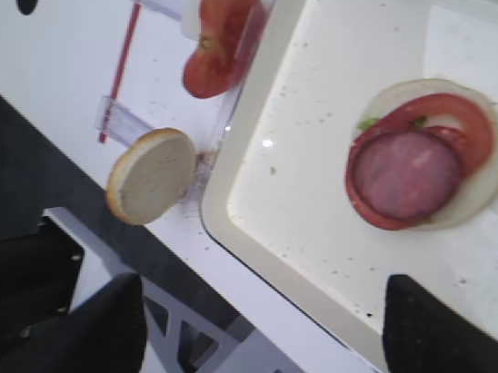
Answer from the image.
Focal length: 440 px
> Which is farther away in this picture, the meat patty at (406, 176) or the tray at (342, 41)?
the tray
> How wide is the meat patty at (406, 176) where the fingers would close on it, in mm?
56 millimeters
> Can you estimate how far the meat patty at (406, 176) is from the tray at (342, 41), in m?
0.115 meters
